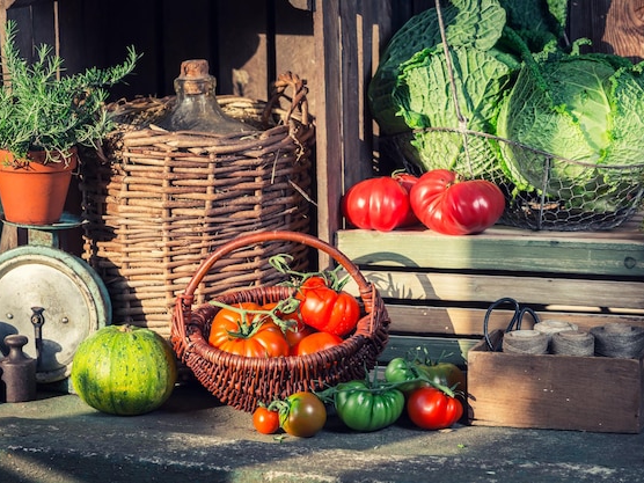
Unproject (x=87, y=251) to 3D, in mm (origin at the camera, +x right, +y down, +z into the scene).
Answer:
(-996, 44, 4982)

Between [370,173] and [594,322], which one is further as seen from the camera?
[370,173]

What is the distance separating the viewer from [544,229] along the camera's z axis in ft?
16.0

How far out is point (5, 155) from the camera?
4595 millimetres

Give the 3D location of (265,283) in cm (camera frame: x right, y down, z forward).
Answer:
(-23, 17, 486)

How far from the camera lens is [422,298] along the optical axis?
4743 millimetres

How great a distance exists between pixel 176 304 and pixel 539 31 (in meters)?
2.18

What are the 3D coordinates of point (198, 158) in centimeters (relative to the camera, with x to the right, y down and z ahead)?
(-49, -33, 463)

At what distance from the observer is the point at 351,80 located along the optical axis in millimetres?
5137

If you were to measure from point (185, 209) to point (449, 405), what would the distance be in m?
1.32

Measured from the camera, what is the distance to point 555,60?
16.7ft

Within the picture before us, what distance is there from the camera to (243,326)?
14.2 feet

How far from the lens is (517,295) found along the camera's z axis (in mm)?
4634

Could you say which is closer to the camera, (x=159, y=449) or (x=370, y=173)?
(x=159, y=449)

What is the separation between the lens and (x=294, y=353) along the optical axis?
14.4 ft

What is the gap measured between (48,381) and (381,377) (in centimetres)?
137

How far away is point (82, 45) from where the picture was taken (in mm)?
5529

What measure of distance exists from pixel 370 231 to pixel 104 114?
1.18m

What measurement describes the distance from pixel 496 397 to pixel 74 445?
1517mm

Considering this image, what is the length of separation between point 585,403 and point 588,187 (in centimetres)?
108
